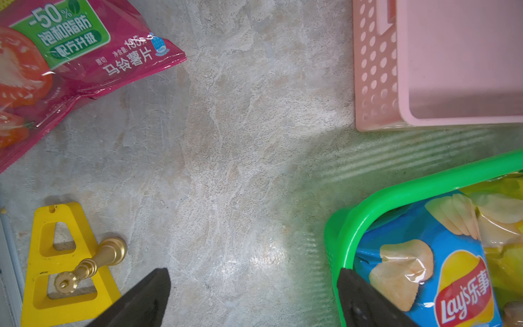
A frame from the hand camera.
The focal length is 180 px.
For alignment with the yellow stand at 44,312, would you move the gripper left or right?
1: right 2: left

2

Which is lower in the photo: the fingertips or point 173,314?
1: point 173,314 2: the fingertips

1

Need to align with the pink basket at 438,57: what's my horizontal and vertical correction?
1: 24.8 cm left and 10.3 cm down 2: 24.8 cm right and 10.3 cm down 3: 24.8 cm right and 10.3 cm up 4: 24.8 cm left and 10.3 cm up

3

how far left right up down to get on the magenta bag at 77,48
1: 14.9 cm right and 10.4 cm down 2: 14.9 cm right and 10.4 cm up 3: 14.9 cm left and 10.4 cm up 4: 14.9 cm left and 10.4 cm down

3

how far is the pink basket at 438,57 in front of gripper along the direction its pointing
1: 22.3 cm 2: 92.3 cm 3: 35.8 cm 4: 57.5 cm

1

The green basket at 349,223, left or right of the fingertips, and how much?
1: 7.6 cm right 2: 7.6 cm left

1

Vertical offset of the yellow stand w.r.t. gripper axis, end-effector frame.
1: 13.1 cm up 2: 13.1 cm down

2

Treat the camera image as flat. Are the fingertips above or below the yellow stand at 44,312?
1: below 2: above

2

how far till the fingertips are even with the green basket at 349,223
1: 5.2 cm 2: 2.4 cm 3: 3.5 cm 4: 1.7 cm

1

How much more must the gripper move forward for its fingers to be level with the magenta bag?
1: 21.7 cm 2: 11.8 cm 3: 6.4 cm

2

